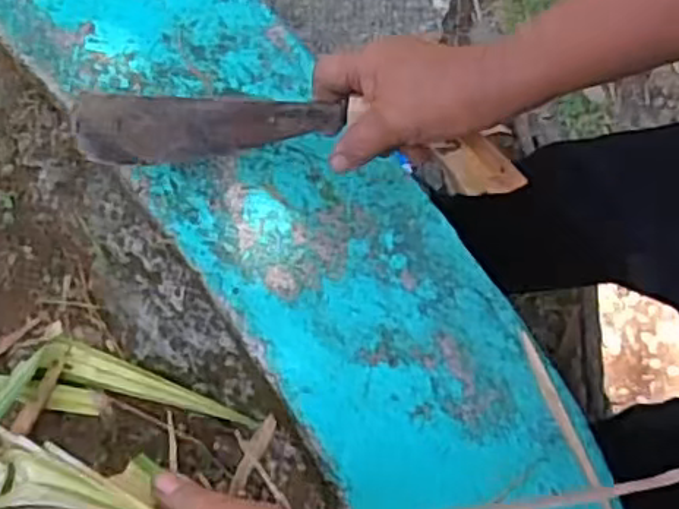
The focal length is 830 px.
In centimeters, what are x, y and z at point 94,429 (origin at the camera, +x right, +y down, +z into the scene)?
(-19.2, 13.3, 66.0)

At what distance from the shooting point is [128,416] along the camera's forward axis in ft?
2.176

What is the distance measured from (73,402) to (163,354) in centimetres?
7.5

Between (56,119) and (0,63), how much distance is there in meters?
0.076

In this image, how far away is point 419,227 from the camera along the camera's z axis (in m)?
0.634

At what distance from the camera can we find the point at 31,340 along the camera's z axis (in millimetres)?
656

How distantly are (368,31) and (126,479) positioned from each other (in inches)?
30.43

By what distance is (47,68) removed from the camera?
62.1 cm

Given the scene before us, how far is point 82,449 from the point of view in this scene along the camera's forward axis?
658 millimetres

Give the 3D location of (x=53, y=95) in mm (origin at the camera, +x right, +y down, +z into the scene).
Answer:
(-225, -124, 627)

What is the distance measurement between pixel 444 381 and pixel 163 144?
254mm

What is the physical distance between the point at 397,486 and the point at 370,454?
1.02 inches

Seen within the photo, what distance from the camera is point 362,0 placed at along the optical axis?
3.592 feet

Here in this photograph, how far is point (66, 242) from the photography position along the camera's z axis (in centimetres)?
65.4

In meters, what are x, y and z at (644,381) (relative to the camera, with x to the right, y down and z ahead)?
(0.412, 0.165, 1.212)

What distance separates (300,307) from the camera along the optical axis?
605 millimetres

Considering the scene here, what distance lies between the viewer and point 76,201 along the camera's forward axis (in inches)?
25.41

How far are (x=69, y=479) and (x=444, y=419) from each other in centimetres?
26.9
